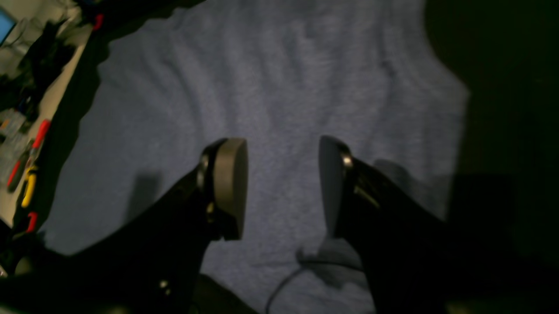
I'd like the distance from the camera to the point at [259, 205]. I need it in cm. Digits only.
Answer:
25.9
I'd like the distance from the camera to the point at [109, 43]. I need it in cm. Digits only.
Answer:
55.9
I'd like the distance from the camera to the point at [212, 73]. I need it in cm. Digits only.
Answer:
36.7
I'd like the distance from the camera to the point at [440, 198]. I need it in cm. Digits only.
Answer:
19.5
